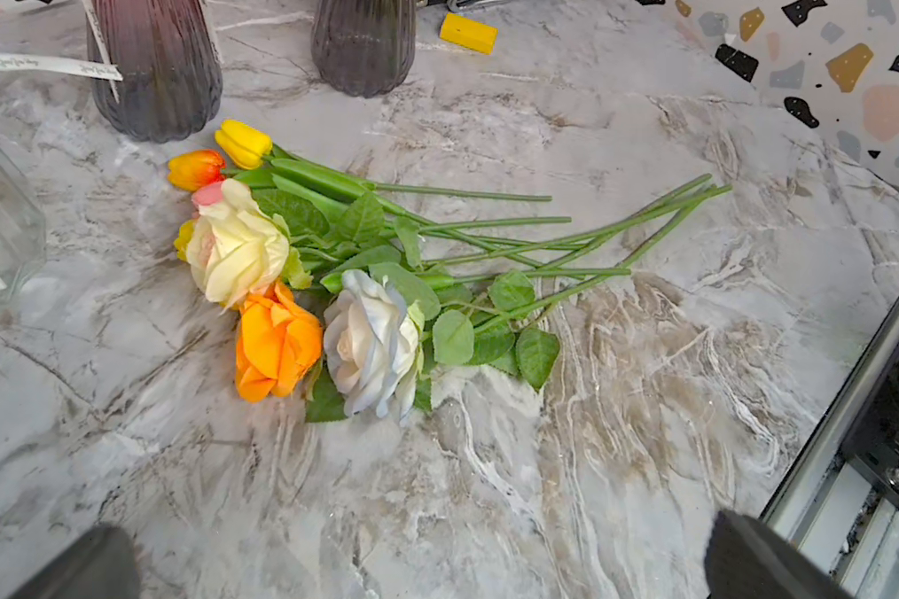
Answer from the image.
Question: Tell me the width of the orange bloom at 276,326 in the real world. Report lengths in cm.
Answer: 5.1 cm.

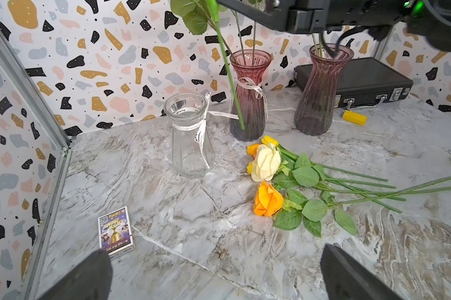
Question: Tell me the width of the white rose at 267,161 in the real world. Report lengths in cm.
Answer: 5.5 cm.

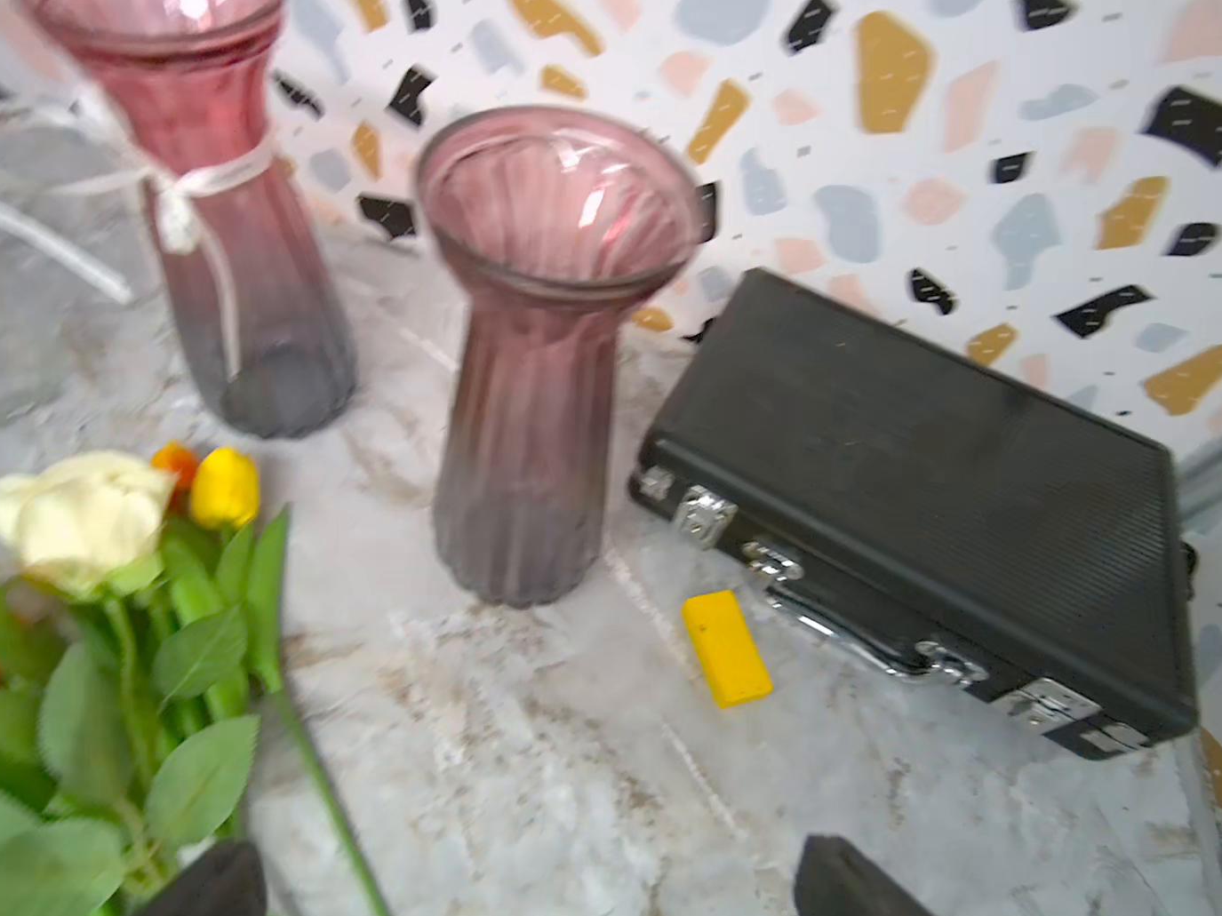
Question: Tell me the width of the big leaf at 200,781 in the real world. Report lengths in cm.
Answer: 3.3 cm.

